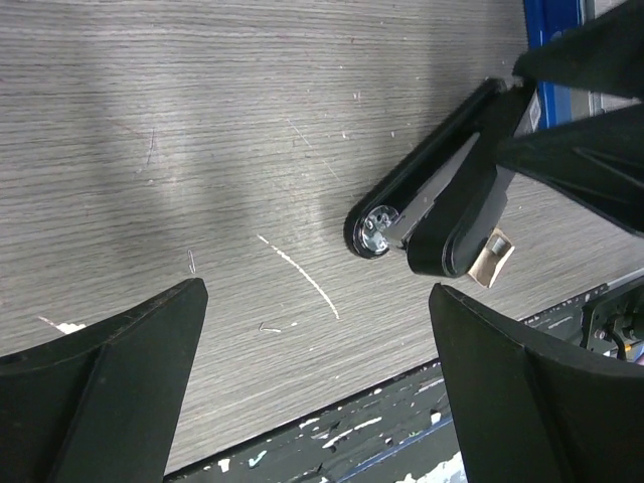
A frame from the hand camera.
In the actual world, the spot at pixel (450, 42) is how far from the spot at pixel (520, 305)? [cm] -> 23.0 centimetres
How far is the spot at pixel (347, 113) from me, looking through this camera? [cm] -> 21.9 centimetres
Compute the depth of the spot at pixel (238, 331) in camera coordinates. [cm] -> 21.9 centimetres
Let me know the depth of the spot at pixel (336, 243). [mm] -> 237 millimetres
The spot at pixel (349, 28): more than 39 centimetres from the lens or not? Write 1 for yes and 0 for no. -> 0
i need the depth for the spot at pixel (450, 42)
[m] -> 0.242 metres
